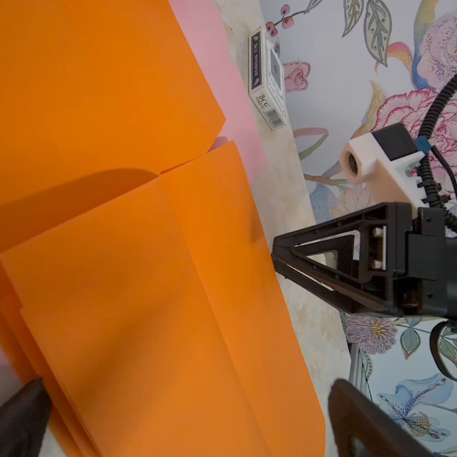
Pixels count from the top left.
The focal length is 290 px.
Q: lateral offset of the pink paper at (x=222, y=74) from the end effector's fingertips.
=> right: 0.030 metres
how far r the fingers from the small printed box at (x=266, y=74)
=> 0.320 metres
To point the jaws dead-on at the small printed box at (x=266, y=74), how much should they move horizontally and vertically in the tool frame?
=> right: 0.085 metres, up: 0.094 metres
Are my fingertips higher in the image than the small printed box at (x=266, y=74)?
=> no
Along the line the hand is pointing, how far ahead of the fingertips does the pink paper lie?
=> 0.232 metres
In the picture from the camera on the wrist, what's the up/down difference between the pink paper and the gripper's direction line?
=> up: 0.093 metres
